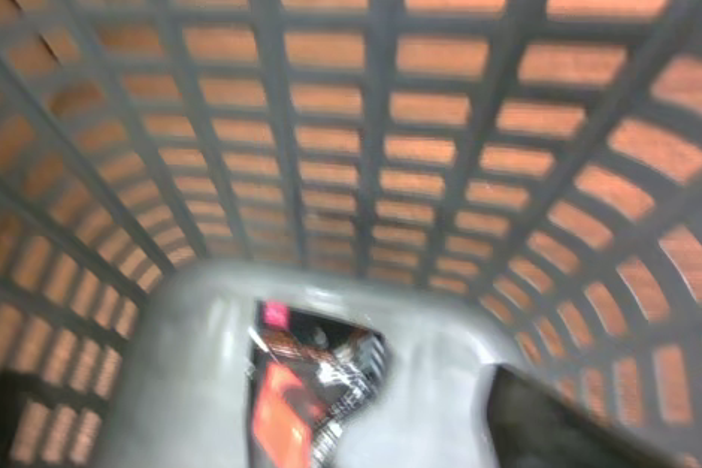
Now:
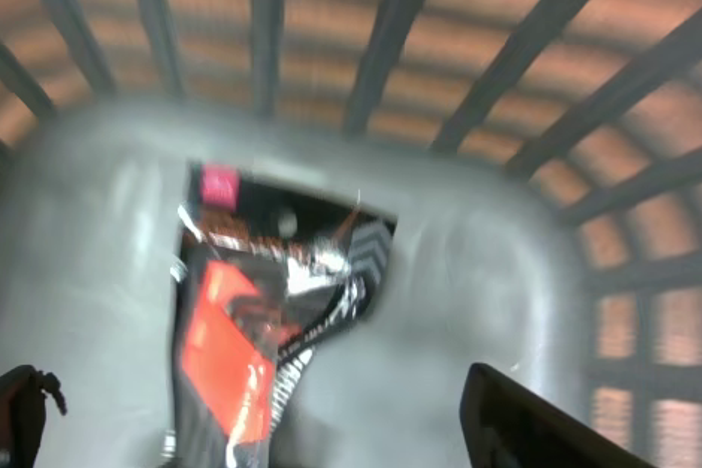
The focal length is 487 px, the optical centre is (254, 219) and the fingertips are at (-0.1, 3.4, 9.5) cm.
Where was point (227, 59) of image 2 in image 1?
[276, 241]
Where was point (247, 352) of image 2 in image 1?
[294, 423]
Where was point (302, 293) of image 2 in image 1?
[329, 384]
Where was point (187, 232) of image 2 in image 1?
[255, 345]
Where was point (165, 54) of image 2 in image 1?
[241, 239]
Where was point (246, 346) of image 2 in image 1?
[294, 419]
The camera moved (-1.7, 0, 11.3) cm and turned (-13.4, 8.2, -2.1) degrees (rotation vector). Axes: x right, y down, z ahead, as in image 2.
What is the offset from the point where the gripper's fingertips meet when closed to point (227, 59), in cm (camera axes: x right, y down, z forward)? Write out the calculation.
Same point in image 1: (276, 241)
Lens distortion: small
Without the rotation = (276, 241) rotated by (13.4, -8.2, 2.1) degrees = (207, 125)
Shift in y = 125 - 59 = 66 px
Pixels from centre = 125 - 219 = -94 px
Depth = (focal length × move down - pixels from centre × move ahead) / shift = (487 × 0 - (-94) × 11.3) / 66 = (0 - (-1062.2)) / 66 = 1062.2 / 66 = 16.1 cm
Right of the camera = (x - centre x) × depth / focal length = (227 - 254) × 16.1 / 487 = -0.9 cm
Down from the camera = (y - centre y) × depth / focal length = (59 - 219) × 16.1 / 487 = -5.3 cm
Offset = (right, down, depth) - fingertips = (-0.9, -5.3, 16.1) - (-0.1, 3.4, 9.5) = (-0.8, -8.7, 6.6) cm
Is that point where the fingertips would close? no
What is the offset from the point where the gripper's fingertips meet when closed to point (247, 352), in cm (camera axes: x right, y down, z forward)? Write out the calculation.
Same point in image 1: (294, 423)
Lens distortion: small
Without the rotation = (294, 423) rotated by (13.4, -8.2, 2.1) degrees = (219, 299)
Shift in y = 299 - 352 = -53 px
Pixels from centre = 299 - 219 = 80 px
Depth = (focal length × move down - pixels from centre × move ahead) / shift = (487 × 0 - 80 × 11.3) / (-53) = (0 - 904) / (-53) = -904 / (-53) = 17.1 cm
Right of the camera = (x - centre x) × depth / focal length = (247 - 254) × 17.1 / 487 = -0.2 cm
Down from the camera = (y - centre y) × depth / focal length = (352 - 219) × 17.1 / 487 = 4.7 cm
Offset = (right, down, depth) - fingertips = (-0.2, 4.7, 17.1) - (-0.1, 3.4, 9.5) = (-0.1, 1.3, 7.6) cm
Is that point where the fingertips would close? no
